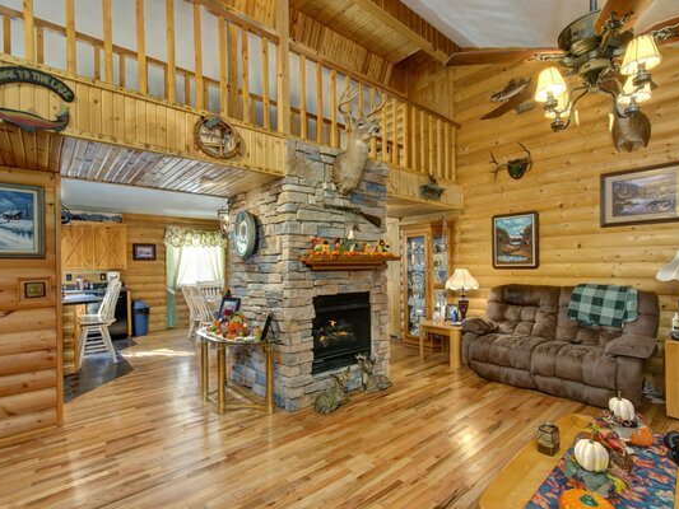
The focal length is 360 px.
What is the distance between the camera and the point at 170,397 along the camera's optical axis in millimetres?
3584

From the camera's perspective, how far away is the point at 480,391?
3646mm

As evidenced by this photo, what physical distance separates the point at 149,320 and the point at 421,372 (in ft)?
18.5

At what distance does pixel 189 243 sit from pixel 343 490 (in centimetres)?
695

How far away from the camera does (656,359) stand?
3586 mm

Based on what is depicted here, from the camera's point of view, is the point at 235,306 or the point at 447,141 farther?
the point at 447,141

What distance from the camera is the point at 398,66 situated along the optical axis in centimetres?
638

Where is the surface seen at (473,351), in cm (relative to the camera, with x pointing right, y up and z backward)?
(152, -111, -407)

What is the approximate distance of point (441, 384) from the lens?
3.85m

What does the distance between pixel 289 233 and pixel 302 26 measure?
3.41 m

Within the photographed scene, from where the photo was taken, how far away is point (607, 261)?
3962 mm

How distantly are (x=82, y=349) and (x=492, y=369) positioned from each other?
16.4ft

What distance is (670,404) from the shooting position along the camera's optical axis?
3014mm

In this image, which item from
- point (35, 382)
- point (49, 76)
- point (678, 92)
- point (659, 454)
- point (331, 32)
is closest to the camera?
point (659, 454)

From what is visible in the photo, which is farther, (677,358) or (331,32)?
(331,32)

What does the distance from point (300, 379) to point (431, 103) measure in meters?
4.92

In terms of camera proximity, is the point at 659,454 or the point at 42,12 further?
the point at 42,12

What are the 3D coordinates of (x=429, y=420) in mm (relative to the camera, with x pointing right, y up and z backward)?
(754, -1385, -2986)

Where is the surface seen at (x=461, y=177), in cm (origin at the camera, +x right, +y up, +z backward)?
(183, 115, -535)

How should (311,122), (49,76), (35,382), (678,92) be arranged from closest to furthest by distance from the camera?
(49,76), (35,382), (678,92), (311,122)

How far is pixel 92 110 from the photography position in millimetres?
2288

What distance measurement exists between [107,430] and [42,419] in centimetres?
52

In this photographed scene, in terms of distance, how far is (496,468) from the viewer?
228 cm
